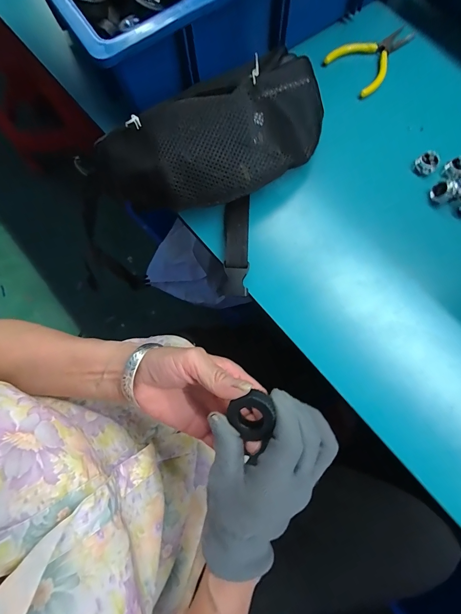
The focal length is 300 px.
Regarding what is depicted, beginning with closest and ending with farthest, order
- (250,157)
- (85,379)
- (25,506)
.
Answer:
1. (25,506)
2. (85,379)
3. (250,157)

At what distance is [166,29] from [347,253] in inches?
11.42

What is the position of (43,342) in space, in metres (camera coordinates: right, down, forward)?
(-0.184, 0.035, 0.293)

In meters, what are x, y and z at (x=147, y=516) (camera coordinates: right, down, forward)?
(-0.079, 0.201, 0.284)

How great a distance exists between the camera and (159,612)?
308 millimetres

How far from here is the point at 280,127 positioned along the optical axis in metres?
0.321

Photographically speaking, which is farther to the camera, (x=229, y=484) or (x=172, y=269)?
(x=172, y=269)

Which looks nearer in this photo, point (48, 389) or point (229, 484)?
point (229, 484)

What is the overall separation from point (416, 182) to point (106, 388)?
0.424 metres

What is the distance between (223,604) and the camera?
0.230m

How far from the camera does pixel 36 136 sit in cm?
134.8

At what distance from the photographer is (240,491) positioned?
22.0 centimetres

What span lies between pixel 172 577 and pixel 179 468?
108 millimetres

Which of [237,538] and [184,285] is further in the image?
[184,285]

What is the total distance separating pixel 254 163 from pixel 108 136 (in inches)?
6.19

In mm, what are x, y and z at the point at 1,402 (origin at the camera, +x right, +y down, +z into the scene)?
(-166, 69, 214)

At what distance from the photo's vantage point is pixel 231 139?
299 millimetres

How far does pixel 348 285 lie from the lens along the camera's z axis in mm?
335

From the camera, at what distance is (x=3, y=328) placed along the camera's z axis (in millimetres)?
301

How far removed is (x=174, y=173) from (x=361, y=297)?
238 millimetres

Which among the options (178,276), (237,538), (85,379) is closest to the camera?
(237,538)

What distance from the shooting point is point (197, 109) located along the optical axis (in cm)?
29.1

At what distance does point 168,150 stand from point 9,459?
27.9cm
